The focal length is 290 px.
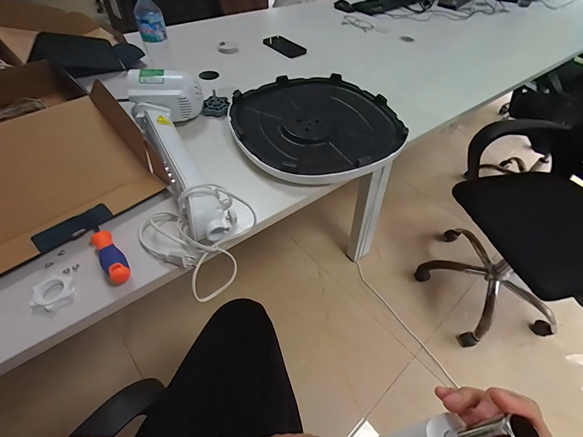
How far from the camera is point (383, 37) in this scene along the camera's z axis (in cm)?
120.3

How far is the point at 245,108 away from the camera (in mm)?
755

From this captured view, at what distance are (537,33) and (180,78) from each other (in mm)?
1737

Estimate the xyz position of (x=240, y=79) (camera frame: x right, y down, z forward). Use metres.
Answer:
(-0.160, -0.432, 0.907)

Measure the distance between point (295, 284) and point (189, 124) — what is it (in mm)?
838

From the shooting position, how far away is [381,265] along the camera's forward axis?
1.43m

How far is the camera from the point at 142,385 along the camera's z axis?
1.639 feet

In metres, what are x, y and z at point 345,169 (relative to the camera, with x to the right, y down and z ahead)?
(0.109, -0.098, 0.587)

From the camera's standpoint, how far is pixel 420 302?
1.33 metres

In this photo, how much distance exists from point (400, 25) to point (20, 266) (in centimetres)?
155.4

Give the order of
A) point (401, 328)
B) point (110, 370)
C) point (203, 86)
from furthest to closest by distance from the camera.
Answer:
point (401, 328) > point (110, 370) > point (203, 86)

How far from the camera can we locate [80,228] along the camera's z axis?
0.48 meters

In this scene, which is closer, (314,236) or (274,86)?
(274,86)

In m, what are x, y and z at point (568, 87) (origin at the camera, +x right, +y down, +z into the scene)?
(1.146, -0.545, 1.207)

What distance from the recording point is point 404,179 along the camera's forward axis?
1813 mm

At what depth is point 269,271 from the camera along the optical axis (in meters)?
1.31

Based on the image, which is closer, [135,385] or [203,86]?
[135,385]

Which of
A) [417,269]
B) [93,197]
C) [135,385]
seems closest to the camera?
[135,385]

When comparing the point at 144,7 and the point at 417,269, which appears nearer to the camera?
the point at 144,7

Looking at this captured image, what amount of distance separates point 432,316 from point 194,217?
1244 mm

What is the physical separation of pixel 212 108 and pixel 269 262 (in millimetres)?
760

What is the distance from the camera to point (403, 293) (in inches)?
53.55

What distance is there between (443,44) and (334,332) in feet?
4.39
